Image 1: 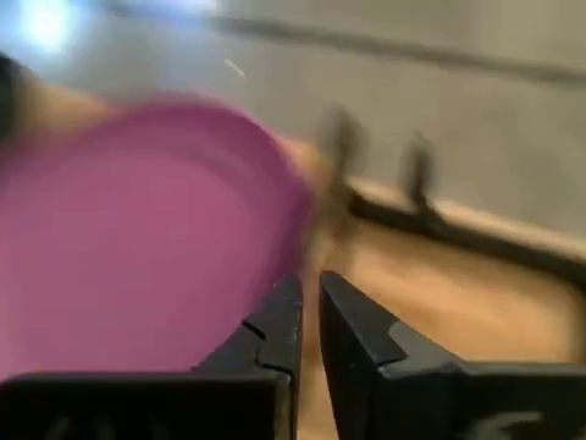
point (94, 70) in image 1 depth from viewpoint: 1.9 meters
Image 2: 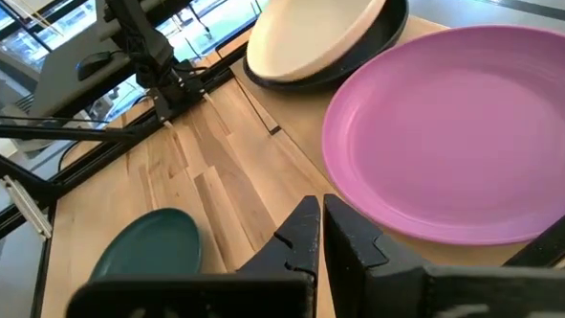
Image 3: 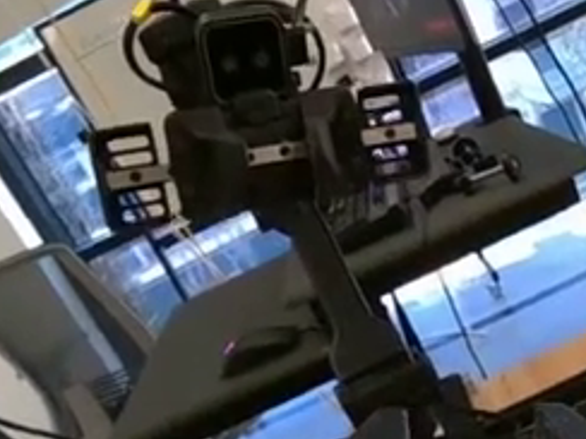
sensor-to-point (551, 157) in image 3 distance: 1.1 meters
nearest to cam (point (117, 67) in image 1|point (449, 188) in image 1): point (449, 188) in image 1
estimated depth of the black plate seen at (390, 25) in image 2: 0.3 meters
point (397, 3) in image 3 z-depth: 1.2 meters
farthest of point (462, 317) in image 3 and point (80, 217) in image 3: point (80, 217) in image 3
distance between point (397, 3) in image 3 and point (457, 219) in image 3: 0.4 meters
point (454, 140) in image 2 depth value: 0.2 meters
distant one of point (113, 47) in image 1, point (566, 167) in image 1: point (113, 47) in image 1
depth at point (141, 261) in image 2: 0.5 meters
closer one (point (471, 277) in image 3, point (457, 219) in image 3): point (457, 219) in image 3
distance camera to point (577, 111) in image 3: 3.4 meters
